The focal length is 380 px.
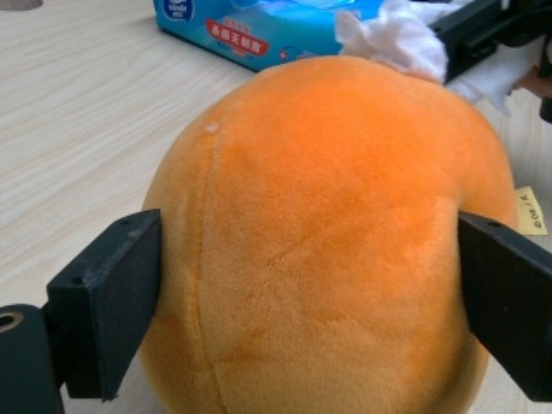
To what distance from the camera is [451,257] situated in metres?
0.083

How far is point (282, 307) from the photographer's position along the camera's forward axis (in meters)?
0.076

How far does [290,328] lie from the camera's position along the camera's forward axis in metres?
0.075

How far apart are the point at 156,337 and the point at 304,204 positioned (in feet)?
0.151

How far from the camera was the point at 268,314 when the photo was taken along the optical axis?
0.076 meters

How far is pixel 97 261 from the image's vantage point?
6.7cm

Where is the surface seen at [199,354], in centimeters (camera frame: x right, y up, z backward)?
(-1.6, -3.1, -7.8)

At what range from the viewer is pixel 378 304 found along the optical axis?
7.6cm

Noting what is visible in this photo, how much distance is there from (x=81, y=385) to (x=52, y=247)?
0.123 meters

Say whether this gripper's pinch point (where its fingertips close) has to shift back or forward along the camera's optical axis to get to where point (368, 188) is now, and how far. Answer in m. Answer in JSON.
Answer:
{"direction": "back", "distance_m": 0.033}

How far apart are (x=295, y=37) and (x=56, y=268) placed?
22.3cm

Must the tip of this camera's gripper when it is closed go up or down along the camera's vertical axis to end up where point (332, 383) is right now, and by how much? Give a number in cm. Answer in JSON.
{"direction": "down", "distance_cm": 2.7}

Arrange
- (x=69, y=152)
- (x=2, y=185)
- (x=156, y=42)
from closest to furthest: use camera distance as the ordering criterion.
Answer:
(x=2, y=185), (x=69, y=152), (x=156, y=42)

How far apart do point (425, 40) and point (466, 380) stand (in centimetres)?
10.6

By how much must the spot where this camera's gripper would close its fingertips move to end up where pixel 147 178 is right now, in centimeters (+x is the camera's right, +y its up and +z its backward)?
(-7.9, 2.3, -9.3)

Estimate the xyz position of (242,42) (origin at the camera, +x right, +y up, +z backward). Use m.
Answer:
(-0.027, 0.134, -0.302)

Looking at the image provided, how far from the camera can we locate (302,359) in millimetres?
73

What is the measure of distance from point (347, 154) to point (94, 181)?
16.2 cm

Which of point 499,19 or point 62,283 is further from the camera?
point 499,19

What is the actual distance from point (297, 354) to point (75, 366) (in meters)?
0.040

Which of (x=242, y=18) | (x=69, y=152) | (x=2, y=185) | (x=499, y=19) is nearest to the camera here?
(x=499, y=19)

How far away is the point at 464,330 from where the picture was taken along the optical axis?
3.30 inches

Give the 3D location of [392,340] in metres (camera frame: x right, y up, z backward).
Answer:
(0.023, -0.027, -0.075)

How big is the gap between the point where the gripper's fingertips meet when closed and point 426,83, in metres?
0.062

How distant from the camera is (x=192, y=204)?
8.6 cm

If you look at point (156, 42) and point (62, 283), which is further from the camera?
point (156, 42)

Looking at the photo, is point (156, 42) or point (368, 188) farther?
point (156, 42)
